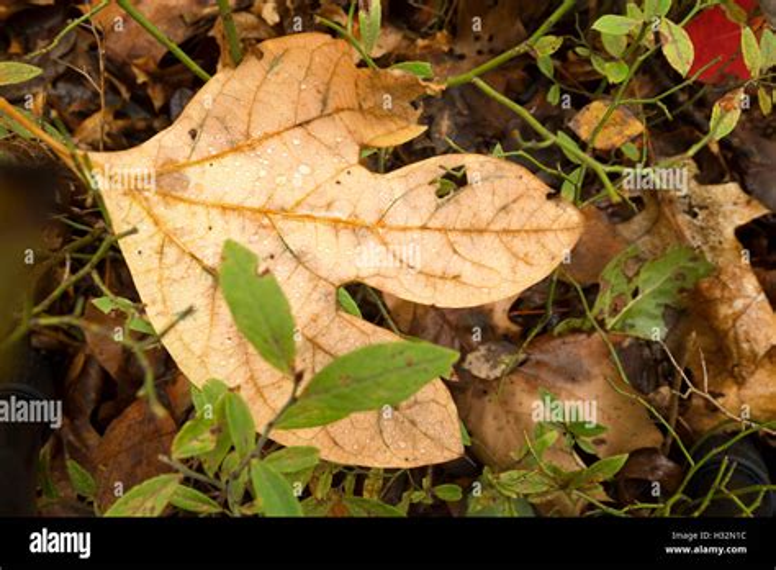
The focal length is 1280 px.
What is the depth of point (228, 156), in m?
0.33
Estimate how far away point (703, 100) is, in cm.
43.4
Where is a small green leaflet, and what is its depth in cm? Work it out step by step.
Position in the image: (367, 382)
Edges: (277, 423), (454, 351)
Size in the image = √((454 - 277)² + (423 - 351)²) = 191 px
Real size ≈ 4.0 cm
Depth = focal length × real size / size in the image = 1280 × 4.0 / 191 = 26.8 cm
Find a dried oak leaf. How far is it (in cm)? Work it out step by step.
Position in the image: (321, 230)
Edges: (90, 156), (513, 294)
Size in the image = √((513 - 90)² + (294 - 156)²) = 445 px
Real size ≈ 11.4 cm
Depth = focal length × real size / size in the image = 1280 × 11.4 / 445 = 32.8 cm
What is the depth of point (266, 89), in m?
0.33
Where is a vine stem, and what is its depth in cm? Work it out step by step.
Position in the image: (550, 136)
Edges: (475, 77), (621, 199)
Size in the image = √((621 - 475)² + (199 - 77)²) = 190 px
Real size ≈ 5.1 cm
Depth = focal length × real size / size in the image = 1280 × 5.1 / 190 = 34.4 cm
